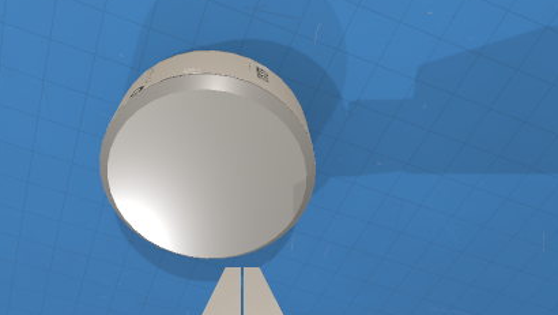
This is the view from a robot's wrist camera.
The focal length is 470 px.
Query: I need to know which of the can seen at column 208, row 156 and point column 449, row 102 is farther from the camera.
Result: point column 449, row 102
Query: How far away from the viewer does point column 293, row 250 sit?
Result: 24.7 cm
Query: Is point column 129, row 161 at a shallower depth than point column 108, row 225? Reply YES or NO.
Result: YES
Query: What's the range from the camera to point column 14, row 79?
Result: 19.2 cm
